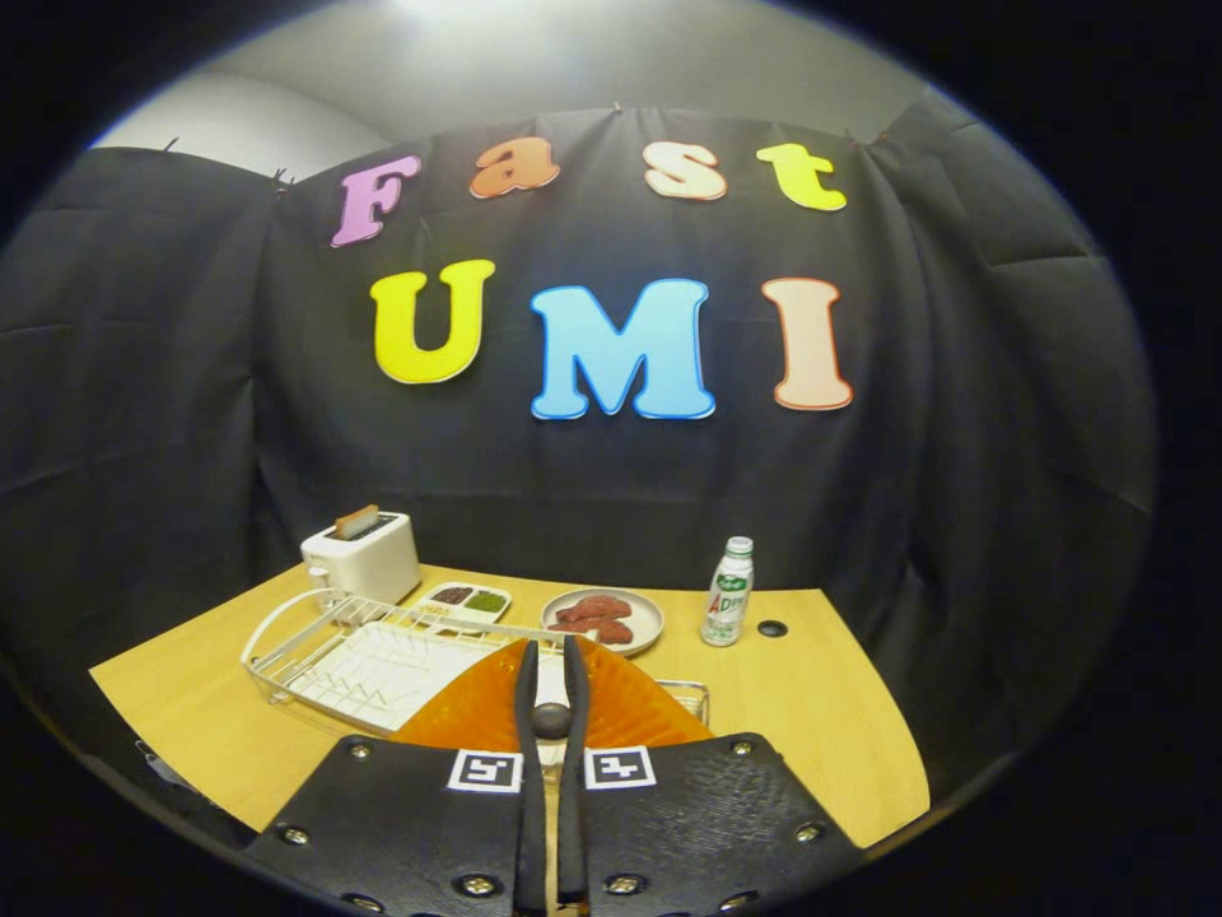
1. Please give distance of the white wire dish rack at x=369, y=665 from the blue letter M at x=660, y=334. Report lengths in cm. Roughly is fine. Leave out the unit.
80
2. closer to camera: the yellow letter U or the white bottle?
white bottle
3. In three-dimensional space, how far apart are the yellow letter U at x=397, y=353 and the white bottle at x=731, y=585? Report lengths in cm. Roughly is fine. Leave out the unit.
82
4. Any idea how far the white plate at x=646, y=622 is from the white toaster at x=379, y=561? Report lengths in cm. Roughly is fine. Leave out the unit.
47
